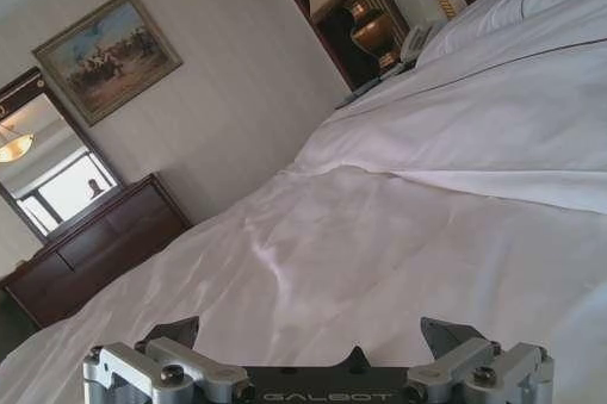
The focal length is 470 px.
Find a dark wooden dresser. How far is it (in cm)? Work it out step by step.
Position in the image: (134, 224)
Endpoints: (20, 305), (169, 196)
Apparent span = sqrt((169 - 20)^2 + (305 - 196)^2) = 185 px
Actual span: about 111.7 cm
Distance = focal length * actual span / apparent span = 470 * 111.7 / 185 = 283.8 cm
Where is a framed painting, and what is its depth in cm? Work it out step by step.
Position in the image: (107, 57)
Endpoints: (61, 89), (155, 24)
Apparent span = sqrt((155 - 61)^2 + (89 - 24)^2) = 114 px
Actual span: about 77.9 cm
Distance = focal length * actual span / apparent span = 470 * 77.9 / 114 = 321.2 cm
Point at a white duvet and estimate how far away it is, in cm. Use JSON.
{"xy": [494, 192], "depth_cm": 44.4}
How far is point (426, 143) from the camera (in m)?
0.62
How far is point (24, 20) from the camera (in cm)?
304.5
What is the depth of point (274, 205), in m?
1.12
